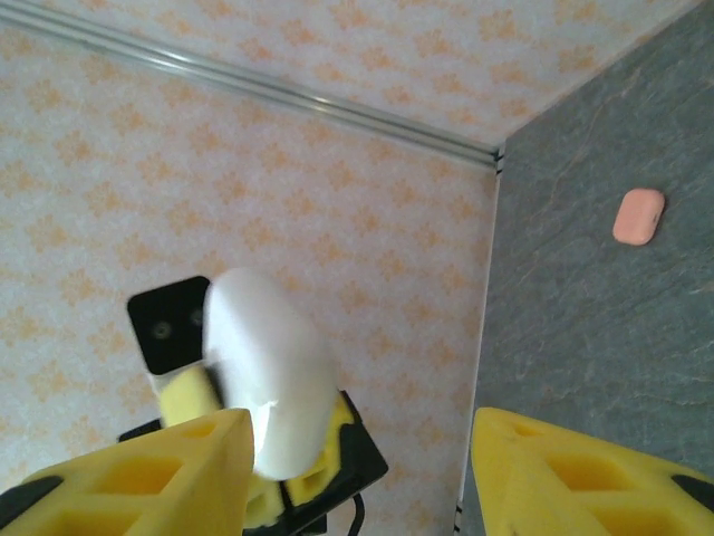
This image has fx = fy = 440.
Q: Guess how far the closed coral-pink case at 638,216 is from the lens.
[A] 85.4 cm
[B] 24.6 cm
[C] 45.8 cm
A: [C] 45.8 cm
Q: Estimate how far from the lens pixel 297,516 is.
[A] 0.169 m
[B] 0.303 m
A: [A] 0.169 m
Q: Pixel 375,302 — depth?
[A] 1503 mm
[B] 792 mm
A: [B] 792 mm
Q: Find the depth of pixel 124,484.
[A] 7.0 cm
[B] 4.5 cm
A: [A] 7.0 cm
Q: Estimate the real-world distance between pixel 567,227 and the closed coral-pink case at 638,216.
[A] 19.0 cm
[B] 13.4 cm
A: [B] 13.4 cm
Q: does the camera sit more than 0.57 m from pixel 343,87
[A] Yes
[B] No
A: [A] Yes
